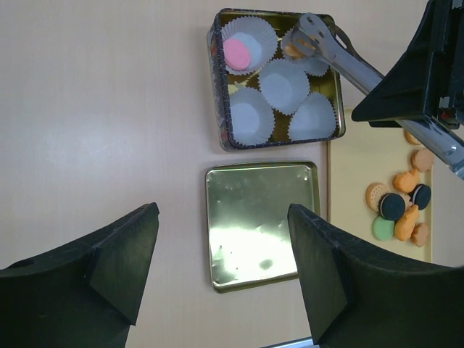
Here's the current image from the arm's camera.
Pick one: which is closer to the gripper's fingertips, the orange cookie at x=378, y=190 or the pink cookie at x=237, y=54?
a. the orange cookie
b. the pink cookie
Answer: b.
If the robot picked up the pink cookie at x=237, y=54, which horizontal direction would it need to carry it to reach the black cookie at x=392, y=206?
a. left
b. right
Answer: b.
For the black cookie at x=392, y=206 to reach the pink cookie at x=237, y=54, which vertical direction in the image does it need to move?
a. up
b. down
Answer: a.
